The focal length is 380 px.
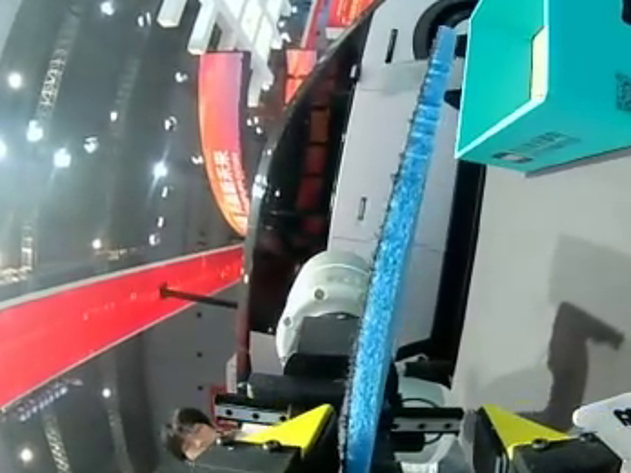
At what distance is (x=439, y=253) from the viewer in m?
2.56

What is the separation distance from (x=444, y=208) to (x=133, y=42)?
481.1 cm

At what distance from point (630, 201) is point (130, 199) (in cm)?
551.1

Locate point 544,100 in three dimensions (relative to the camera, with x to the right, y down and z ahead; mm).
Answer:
(192, -125, 280)

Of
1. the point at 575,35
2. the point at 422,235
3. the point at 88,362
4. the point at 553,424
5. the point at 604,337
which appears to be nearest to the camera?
the point at 575,35

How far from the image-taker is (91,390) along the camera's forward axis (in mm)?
4478

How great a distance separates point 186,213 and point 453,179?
13.103ft

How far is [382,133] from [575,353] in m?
2.36

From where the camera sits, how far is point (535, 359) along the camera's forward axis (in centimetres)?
48.5

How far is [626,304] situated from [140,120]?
5.68 metres

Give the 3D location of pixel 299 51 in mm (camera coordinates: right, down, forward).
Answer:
(-360, -2698, 5243)

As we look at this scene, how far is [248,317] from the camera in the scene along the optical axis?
274.8cm

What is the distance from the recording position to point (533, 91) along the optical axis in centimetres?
60.0

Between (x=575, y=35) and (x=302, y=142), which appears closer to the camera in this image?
(x=575, y=35)

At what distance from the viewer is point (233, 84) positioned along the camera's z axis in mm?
5320

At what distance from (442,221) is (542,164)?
2.10 m

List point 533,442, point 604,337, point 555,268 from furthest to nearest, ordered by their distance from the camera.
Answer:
point 555,268
point 604,337
point 533,442

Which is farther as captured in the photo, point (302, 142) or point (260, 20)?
point (260, 20)

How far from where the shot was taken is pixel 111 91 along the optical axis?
14.620 feet

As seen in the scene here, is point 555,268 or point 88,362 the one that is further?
point 88,362

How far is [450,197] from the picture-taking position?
8.320 ft

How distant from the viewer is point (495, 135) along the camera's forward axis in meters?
0.43

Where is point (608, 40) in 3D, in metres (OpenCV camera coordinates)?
(0.266, -0.204, 0.260)
